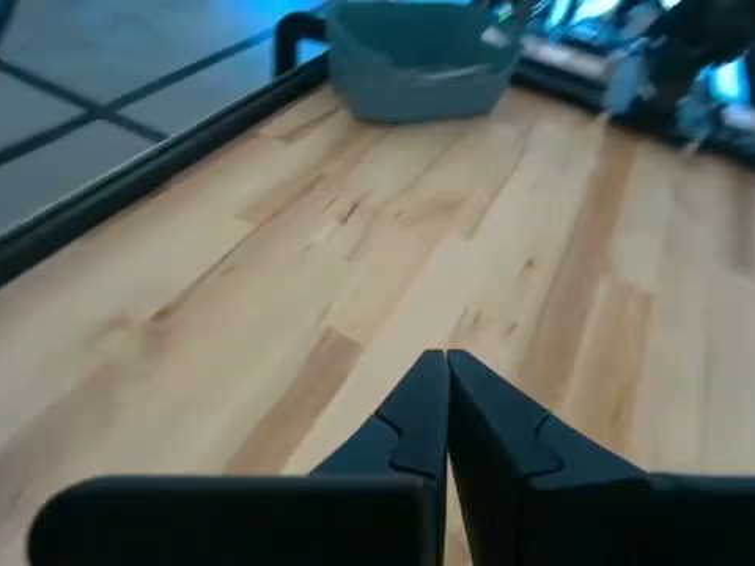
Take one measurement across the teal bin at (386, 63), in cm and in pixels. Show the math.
True span ≈ 20.7 cm
Edges: (329, 62), (516, 62)
Apparent span = 516 - 329 = 187 px
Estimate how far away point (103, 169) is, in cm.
177.5
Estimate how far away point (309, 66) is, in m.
0.585
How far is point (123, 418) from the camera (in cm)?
28.5
